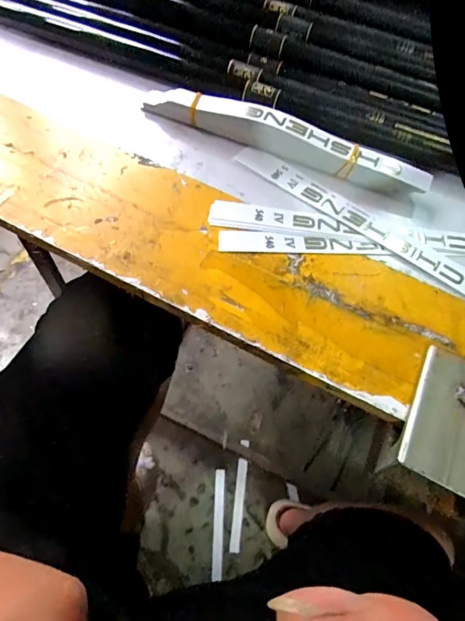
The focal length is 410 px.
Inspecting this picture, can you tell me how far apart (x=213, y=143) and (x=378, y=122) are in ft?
0.481

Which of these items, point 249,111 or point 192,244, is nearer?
point 192,244

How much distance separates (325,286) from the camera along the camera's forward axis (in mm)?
294

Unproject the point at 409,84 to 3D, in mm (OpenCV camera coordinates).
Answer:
(162, -206, 373)

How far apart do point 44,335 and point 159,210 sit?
22.0 cm

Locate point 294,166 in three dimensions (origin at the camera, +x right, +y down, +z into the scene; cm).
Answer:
(5.3, -12.3, 34.8)

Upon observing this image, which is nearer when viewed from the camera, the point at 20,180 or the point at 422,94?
the point at 20,180

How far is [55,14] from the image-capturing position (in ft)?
1.342

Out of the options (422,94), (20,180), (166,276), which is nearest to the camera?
(166,276)

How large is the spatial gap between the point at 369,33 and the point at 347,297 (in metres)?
0.280

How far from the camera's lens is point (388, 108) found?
366 mm

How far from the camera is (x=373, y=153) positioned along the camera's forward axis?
0.336m

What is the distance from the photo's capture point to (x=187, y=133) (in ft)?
1.191

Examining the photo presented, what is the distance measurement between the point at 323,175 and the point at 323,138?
0.029m

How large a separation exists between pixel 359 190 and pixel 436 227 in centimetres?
6.8

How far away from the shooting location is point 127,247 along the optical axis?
29.6 cm

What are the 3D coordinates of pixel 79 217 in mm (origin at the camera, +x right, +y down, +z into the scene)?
(-116, -70, 308)

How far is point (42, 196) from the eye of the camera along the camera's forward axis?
31.3 cm

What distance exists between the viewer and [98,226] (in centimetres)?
30.5

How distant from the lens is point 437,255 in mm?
310

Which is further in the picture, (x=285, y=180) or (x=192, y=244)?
(x=285, y=180)

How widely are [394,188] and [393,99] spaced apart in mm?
99

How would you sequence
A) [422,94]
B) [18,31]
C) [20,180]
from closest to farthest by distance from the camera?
[20,180], [422,94], [18,31]
